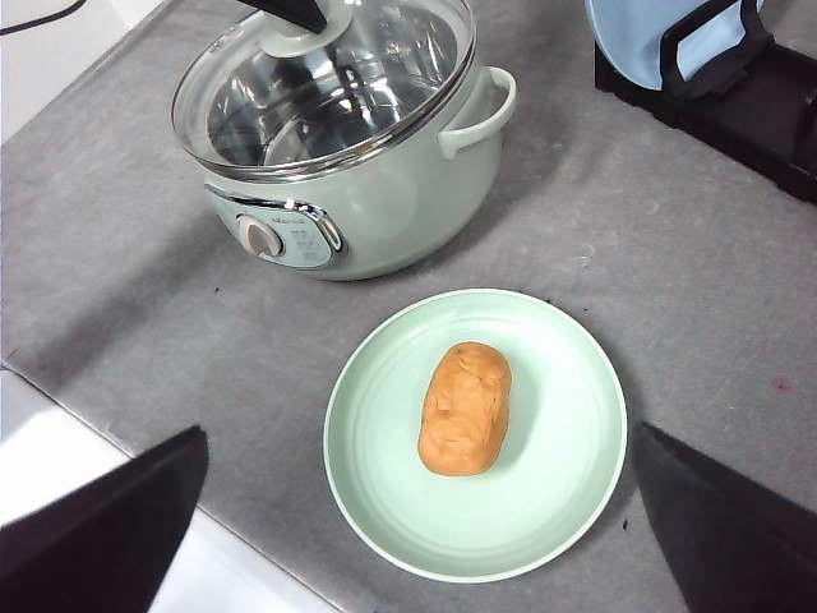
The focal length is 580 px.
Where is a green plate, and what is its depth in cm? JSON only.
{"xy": [384, 491], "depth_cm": 38.3}
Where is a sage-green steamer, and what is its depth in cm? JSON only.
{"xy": [384, 217], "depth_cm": 41.0}
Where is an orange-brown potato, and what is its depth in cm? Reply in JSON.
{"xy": [466, 406], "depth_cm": 35.1}
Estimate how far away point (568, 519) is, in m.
0.341
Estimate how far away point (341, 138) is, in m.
0.531
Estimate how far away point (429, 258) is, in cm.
48.8
